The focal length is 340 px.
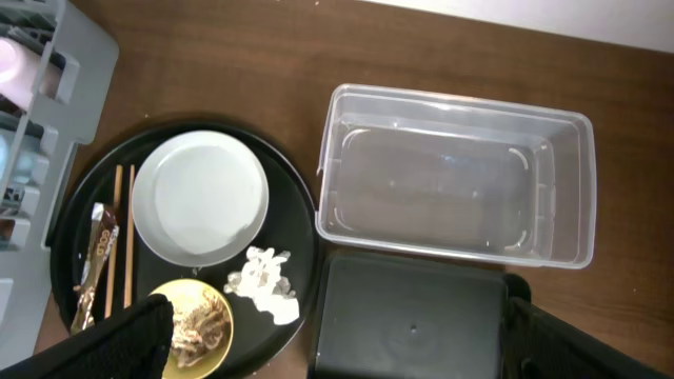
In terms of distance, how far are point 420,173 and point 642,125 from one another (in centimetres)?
35.8

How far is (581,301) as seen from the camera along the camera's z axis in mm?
474

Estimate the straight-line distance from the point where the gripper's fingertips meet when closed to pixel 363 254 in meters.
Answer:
0.38

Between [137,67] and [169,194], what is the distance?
0.684 feet

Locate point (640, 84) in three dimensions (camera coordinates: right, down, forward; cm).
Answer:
(48.4, -16.3, 53.4)

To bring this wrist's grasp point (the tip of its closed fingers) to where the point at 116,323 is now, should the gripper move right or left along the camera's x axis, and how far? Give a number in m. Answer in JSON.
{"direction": "left", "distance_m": 0.047}

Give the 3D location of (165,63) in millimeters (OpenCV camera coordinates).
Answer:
(-258, -192, 522)

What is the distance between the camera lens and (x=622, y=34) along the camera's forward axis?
52.7 cm

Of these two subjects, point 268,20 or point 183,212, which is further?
point 268,20

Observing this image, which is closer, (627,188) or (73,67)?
(73,67)

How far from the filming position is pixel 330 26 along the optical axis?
54.2 cm

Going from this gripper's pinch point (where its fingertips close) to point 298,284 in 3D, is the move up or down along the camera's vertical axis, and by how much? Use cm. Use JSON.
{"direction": "down", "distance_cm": 9.7}

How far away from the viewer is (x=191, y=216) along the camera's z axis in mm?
475

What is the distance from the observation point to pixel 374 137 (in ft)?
1.66

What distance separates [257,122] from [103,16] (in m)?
0.30

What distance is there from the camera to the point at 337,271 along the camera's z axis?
468 millimetres

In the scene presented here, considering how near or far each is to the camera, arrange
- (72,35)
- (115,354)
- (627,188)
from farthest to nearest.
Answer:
(627,188), (72,35), (115,354)

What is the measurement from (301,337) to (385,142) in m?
0.30

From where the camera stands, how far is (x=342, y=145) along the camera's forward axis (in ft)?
1.64

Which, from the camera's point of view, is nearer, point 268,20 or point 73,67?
point 73,67

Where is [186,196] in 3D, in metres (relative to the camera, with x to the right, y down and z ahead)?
(-0.207, 0.011, 0.480)

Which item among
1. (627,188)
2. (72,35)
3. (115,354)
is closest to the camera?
(115,354)

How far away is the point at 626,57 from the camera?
1.784 feet

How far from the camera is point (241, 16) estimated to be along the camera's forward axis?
1.774 ft

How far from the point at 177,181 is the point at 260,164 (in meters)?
0.12

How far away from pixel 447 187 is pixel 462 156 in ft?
0.18

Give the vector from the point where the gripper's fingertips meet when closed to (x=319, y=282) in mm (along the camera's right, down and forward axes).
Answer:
(-19, 92, 364)
